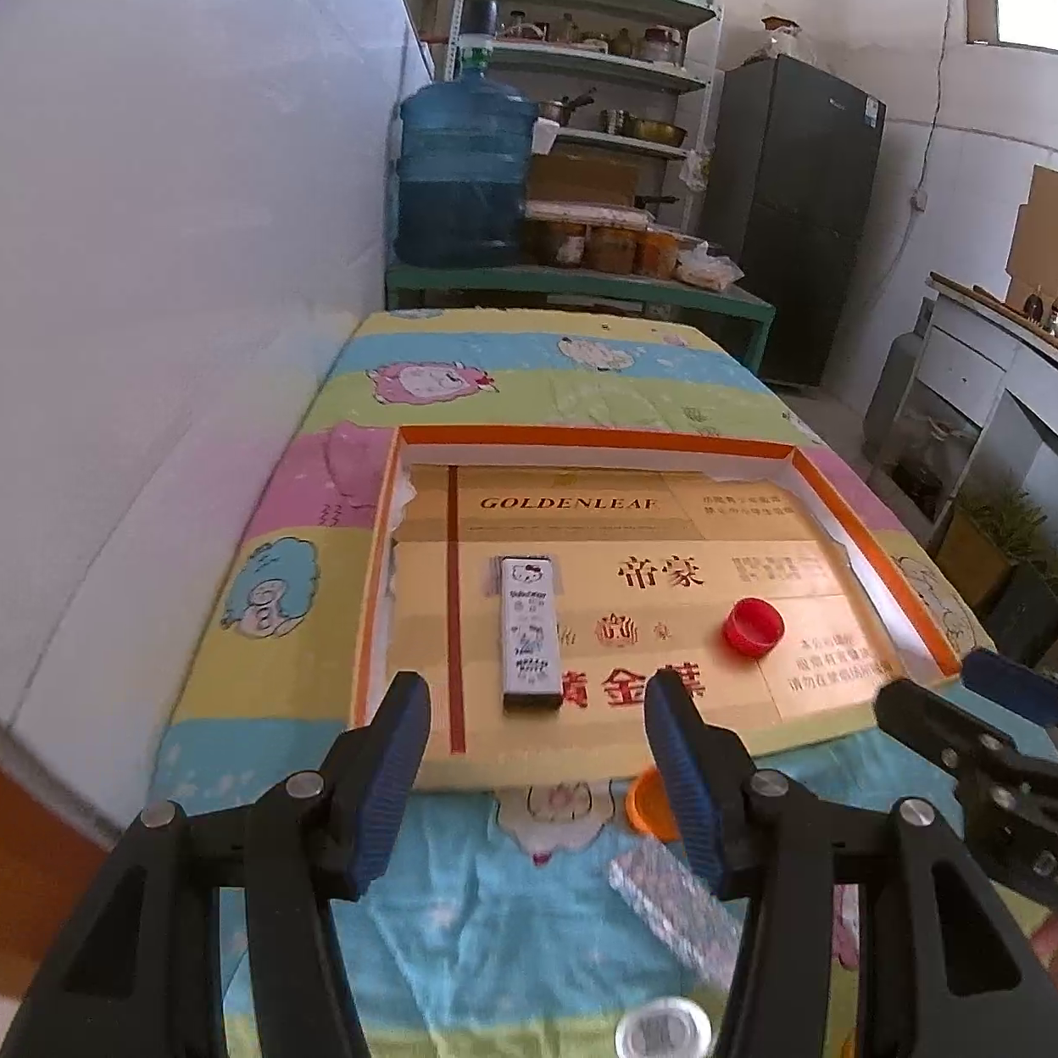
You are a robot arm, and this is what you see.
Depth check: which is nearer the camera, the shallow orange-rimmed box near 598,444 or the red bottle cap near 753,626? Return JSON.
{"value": "red bottle cap"}
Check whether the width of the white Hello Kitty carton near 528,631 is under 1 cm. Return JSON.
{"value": false}
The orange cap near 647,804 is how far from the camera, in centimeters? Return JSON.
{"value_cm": 18}
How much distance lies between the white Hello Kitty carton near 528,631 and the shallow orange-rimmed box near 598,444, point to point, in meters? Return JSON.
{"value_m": 0.17}
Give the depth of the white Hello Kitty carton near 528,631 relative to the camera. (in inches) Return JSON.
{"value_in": 9}
